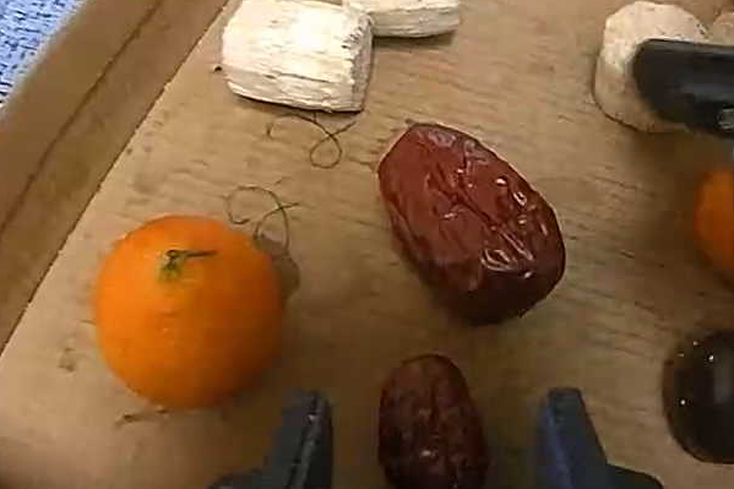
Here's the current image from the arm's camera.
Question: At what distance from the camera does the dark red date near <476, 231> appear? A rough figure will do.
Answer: 141 millimetres

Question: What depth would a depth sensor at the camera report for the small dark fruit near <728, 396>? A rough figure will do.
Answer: 131 millimetres

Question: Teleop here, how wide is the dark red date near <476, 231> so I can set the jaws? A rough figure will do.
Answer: 27 millimetres

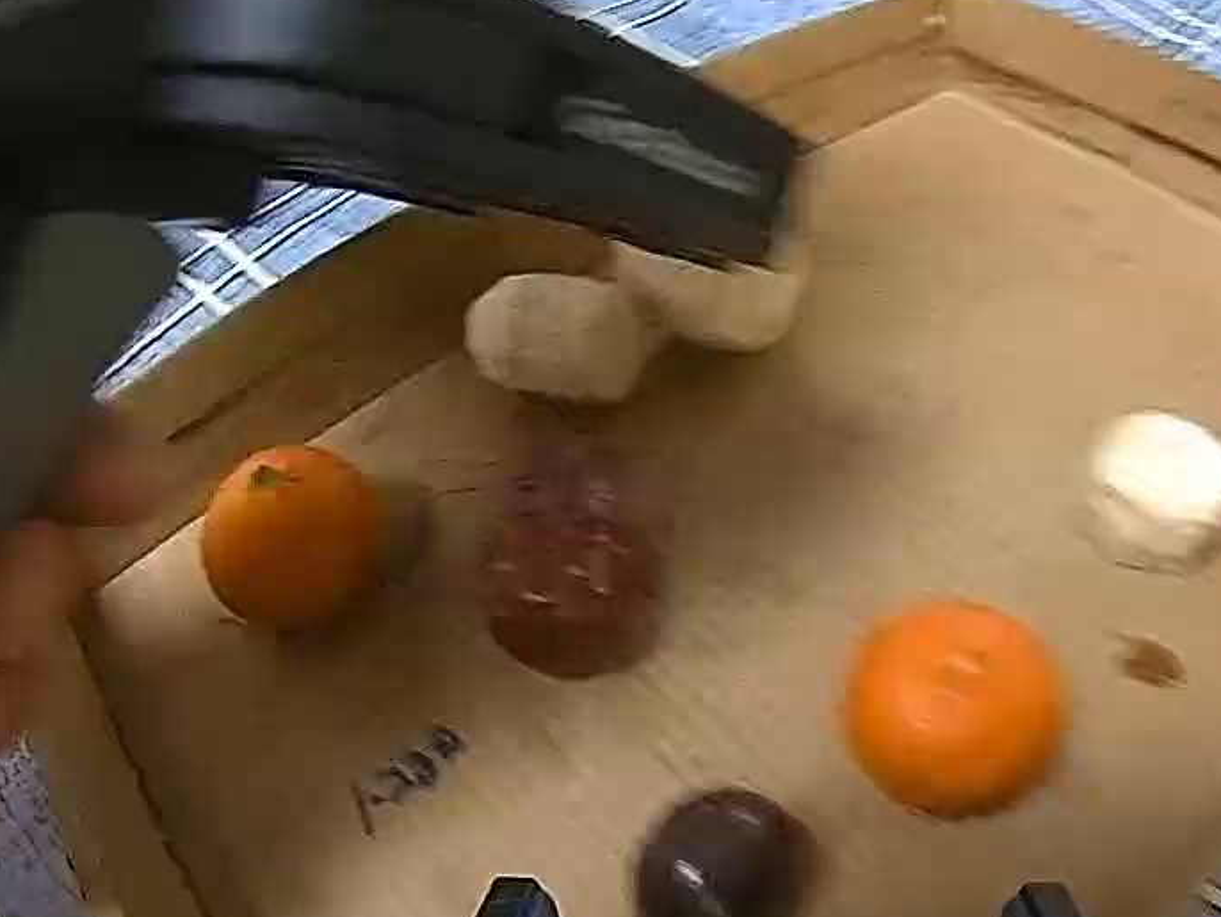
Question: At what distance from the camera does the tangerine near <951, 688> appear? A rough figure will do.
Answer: 157 millimetres

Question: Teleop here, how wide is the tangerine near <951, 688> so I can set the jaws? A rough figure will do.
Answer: 33 millimetres

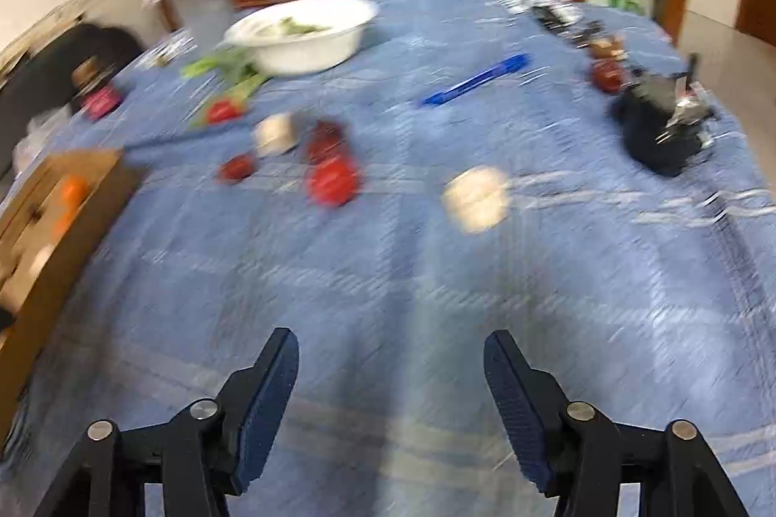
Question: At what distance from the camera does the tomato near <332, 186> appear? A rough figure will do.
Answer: 222 millimetres

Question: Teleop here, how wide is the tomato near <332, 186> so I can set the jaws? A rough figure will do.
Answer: 32 millimetres

